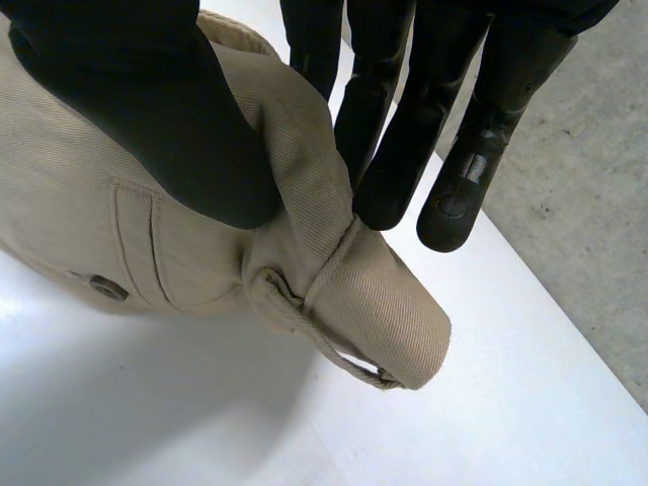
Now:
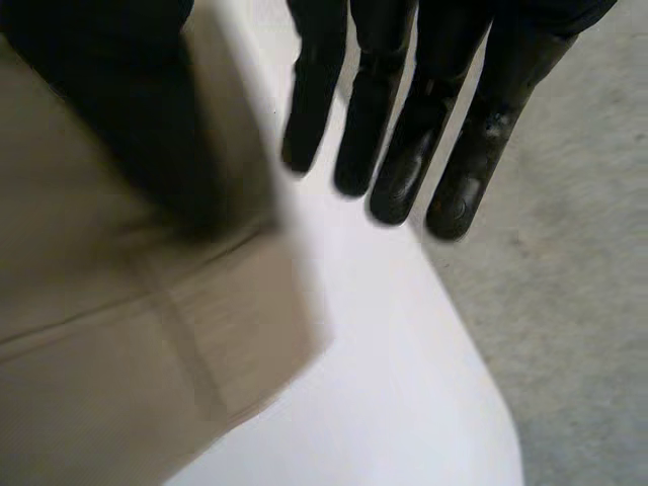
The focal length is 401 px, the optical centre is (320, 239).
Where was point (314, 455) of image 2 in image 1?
[520, 469]
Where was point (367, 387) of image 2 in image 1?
[544, 432]
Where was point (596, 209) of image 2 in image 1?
out of view
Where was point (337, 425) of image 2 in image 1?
[530, 454]
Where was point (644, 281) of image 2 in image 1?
out of view
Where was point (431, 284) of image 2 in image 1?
[583, 349]
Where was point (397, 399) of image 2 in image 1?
[569, 444]
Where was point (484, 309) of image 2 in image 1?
[642, 370]
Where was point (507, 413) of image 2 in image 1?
out of view
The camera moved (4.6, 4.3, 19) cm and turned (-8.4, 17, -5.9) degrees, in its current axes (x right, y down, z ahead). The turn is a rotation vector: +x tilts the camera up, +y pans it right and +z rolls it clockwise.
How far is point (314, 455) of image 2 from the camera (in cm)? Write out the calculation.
Same point in image 1: (520, 469)
Lens distortion: small
Without the rotation = (520, 469) rotated by (8.4, -17, 5.9) degrees = (361, 392)
Parallax in y = 392 - 455 = -63 px
Pixels from centre = 392 - 239 = 153 px
Depth = (focal length * move down - pixels from centre * move ahead) / parallax = (401 * 4.3 - 153 * 19) / (-63) = (1724.3 - 2907) / (-63) = -1182.7 / (-63) = 18.8 cm
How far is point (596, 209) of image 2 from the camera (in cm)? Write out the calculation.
Same point in image 1: out of view, so can't triangulate
Estimated depth: about 45.2 cm
